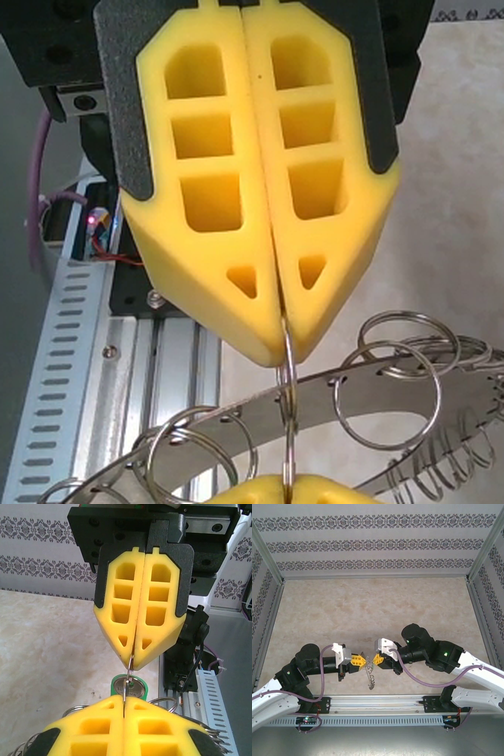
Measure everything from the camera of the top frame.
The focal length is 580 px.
Query: Distance of the surface at (66,185) from the lens? I need it in millimeters. Leave out the unit.
Result: 511
Query: Does the camera see the surface at (123,282) at a greater distance than the surface at (481,470)?
Result: Yes
Query: Work out how far the surface at (87,178) is from the surface at (481,470). I need it in millimeters. Leave out the unit.
Result: 385
Query: Tell me how far into the scene the surface at (87,178) sits, measured from the camera. I need it in millimeters. Leave out the unit.
Result: 515
